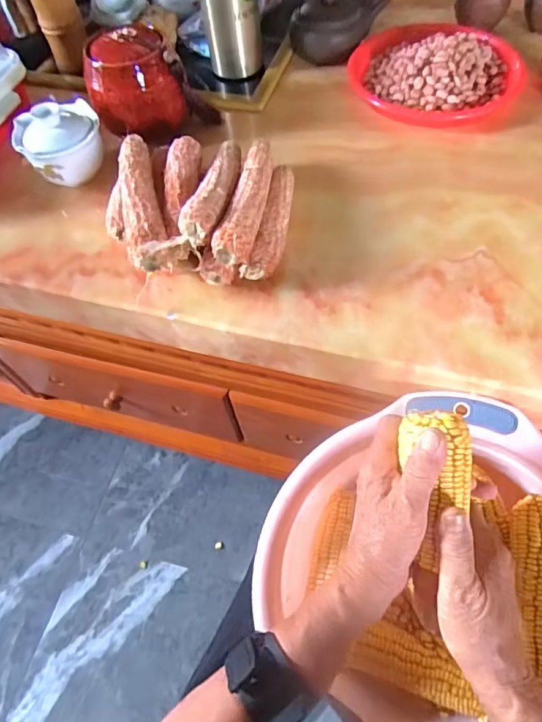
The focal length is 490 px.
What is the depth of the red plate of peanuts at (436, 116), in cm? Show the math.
Edge pixels: (347, 73), (526, 73)
True span ≈ 21.4 cm
Apparent span = 526 - 347 = 179 px
Depth = focal length × true span / apparent span = 490 × 21.4 / 179 = 58.6 cm
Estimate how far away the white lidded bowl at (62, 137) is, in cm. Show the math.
Edge pixels: (11, 143), (103, 143)
True span ≈ 9.6 cm
Apparent span = 103 - 11 = 92 px
Depth = focal length × true span / apparent span = 490 × 9.6 / 92 = 51.1 cm
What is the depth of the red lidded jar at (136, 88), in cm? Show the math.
Edge pixels: (112, 29), (147, 138)
True span ≈ 12.7 cm
Apparent span = √((147 - 112)² + (138 - 29)²) = 114 px
Depth = focal length × true span / apparent span = 490 × 12.7 / 114 = 54.6 cm
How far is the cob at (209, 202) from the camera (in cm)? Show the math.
Edge pixels: (237, 144), (187, 240)
True span ≈ 10.1 cm
Apparent span = √((237 - 187)² + (240 - 144)²) = 108 px
Depth = focal length × true span / apparent span = 490 × 10.1 / 108 = 45.8 cm
